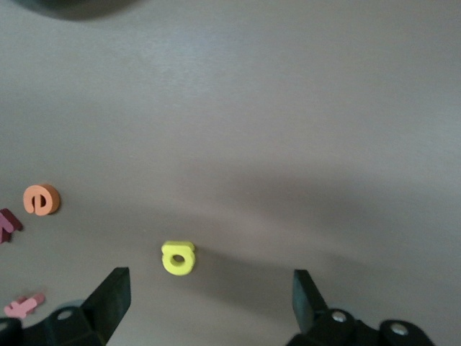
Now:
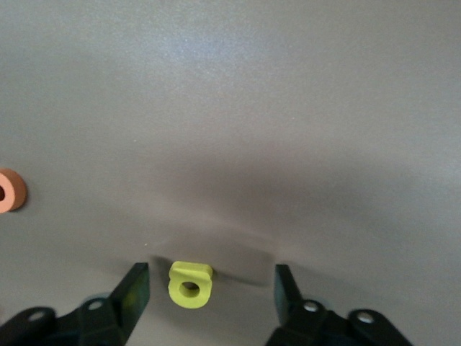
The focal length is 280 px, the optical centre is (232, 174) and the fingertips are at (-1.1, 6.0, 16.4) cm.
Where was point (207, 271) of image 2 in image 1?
[190, 246]
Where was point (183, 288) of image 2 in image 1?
[173, 260]
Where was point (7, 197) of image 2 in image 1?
[47, 203]
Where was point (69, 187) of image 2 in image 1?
[89, 193]
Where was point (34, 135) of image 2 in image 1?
[63, 159]
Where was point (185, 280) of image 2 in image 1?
[174, 254]
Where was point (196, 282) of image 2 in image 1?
[182, 255]
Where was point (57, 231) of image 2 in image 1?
[82, 226]
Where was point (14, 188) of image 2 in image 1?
[51, 197]
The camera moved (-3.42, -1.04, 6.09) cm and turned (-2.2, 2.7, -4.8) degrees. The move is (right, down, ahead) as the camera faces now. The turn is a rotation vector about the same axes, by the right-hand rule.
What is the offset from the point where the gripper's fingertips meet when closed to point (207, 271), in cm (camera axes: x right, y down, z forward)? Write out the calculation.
In image 1: (190, 246)
Lens distortion: small
Without the rotation = (190, 246) rotated by (2.2, -2.7, 4.8) degrees = (171, 231)
Shift in y = 231 - 271 = -40 px
Pixels from centre = 231 - 174 = 57 px
Depth = (focal length × move down - pixels from centre × move ahead) / shift = (280 × (-1.04) - 57 × 6.09) / (-40) = (-291.2 - 347.13) / (-40) = -638.33 / (-40) = 16.0 cm
Right of the camera = (x - centre x) × depth / focal length = (207 - 232) × 16.0 / 280 = -1.4 cm
Down from the camera = (y - centre y) × depth / focal length = (271 - 174) × 16.0 / 280 = 5.5 cm
Offset = (right, down, depth) - fingertips = (-1.4, 5.5, 16.0) - (-1.1, 6.0, 16.4) = (-0.3, -0.5, -0.4) cm
Between the fingers? yes
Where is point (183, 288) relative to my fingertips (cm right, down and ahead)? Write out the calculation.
In image 1: (173, 260)
Lens distortion: small
Without the rotation = (173, 260) rotated by (2.2, -2.7, 4.8) degrees = (153, 244)
Shift in y = 244 - 288 = -44 px
Pixels from centre = 244 - 174 = 70 px
Depth = (focal length × move down - pixels from centre × move ahead) / shift = (280 × (-1.04) - 70 × 6.09) / (-44) = (-291.2 - 426.3) / (-44) = -717.5 / (-44) = 16.3 cm
Right of the camera = (x - centre x) × depth / focal length = (183 - 232) × 16.3 / 280 = -2.9 cm
Down from the camera = (y - centre y) × depth / focal length = (288 - 174) × 16.3 / 280 = 6.6 cm
Offset = (right, down, depth) - fingertips = (-2.9, 6.6, 16.3) - (-1.1, 6.0, 16.4) = (-1.8, 0.6, -0.1) cm
Between the fingers? yes
